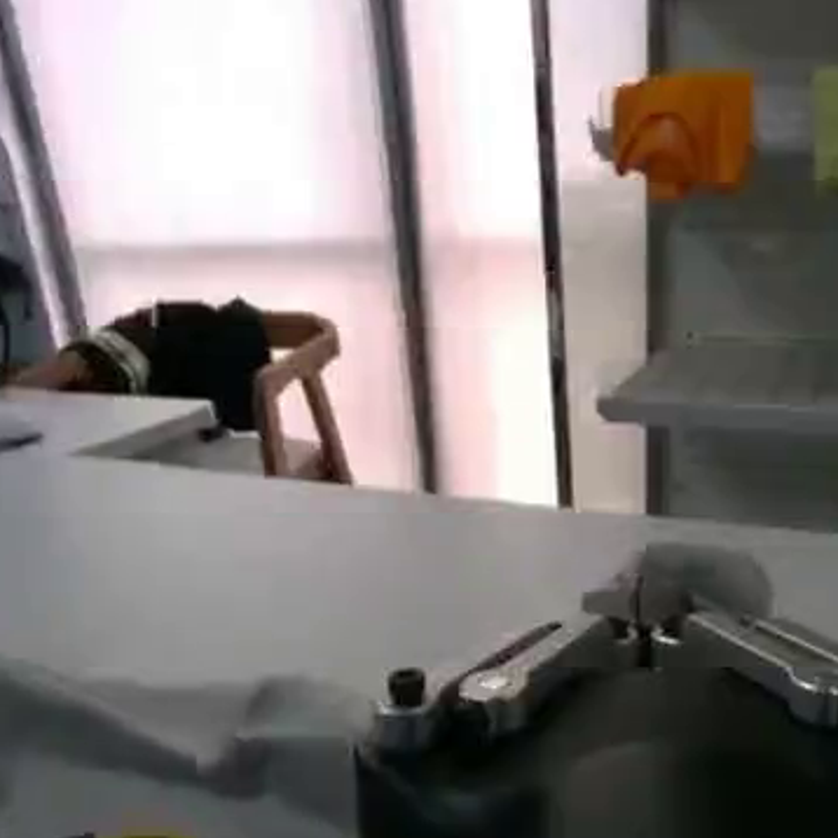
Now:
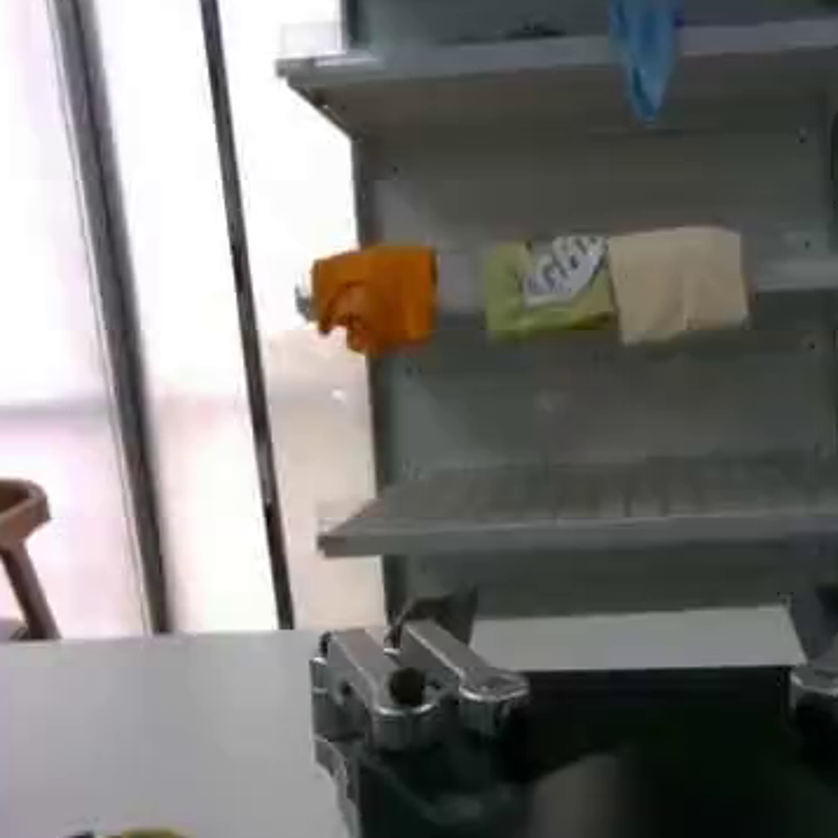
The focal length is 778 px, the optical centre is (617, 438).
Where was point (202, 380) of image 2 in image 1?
[477, 225]
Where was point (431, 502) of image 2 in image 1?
[714, 372]
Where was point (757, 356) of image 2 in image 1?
out of view
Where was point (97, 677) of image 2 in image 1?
[420, 545]
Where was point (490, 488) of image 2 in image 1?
[776, 362]
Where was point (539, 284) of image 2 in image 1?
out of view
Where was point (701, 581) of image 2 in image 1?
out of view
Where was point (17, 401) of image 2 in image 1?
[312, 239]
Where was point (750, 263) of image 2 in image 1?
out of view
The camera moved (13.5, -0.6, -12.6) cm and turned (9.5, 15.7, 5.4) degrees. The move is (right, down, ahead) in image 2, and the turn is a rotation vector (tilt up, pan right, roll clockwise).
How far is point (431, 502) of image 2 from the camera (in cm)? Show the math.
Match in image 1: (714, 372)
Lens distortion: small
With the camera's turn undone = (714, 372) rotated by (-9.5, -15.7, -5.4) degrees = (499, 503)
Shift in x = 499 − 431 = 68 px
Pixels from centre = 499 − 617 = -118 px
Depth = (focal length × move right − pixels from centre × move ahead) / shift = (778 × 13.5 − (-118) × (-12.6)) / 68 = (10503 − 1486.8) / 68 = 9016.2 / 68 = 132.6 cm
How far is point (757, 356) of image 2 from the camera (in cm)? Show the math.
Match in image 1: out of view, so can't triangulate
Depth by eye ≈ 149.0 cm
